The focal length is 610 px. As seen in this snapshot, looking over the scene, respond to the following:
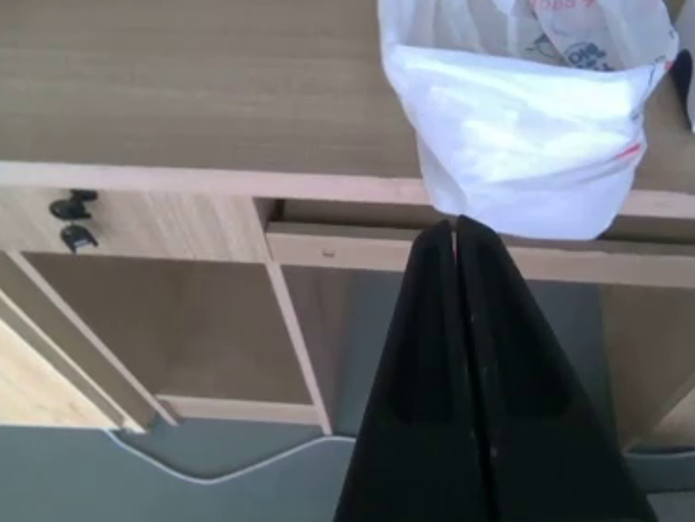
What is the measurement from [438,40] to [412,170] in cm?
13.0

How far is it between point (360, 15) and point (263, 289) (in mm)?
620

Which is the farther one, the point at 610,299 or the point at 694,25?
the point at 610,299

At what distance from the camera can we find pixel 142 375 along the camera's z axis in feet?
3.129

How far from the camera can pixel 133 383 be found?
953 mm

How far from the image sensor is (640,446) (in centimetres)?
98.1

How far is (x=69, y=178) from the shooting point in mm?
497

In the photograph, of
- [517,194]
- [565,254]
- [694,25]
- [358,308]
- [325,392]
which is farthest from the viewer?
[358,308]

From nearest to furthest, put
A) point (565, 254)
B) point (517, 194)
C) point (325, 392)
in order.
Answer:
point (517, 194), point (565, 254), point (325, 392)

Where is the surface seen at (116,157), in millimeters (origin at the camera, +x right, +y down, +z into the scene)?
(-177, -79, 489)

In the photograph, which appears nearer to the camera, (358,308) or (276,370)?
(276,370)

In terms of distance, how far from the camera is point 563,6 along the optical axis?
20.95 inches

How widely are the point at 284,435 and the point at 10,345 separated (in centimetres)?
47.5

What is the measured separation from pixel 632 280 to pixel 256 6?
1.436 ft

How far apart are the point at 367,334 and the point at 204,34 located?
2.338 feet

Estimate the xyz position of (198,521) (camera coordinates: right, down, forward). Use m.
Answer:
(-0.241, 0.422, 1.019)

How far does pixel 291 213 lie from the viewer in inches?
22.64

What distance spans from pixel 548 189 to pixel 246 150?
230 mm

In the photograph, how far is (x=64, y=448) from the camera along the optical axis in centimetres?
110.9

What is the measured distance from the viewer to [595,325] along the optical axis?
1.129m

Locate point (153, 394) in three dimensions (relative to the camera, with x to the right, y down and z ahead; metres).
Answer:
(-0.304, 0.210, 0.996)

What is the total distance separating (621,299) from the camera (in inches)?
41.04
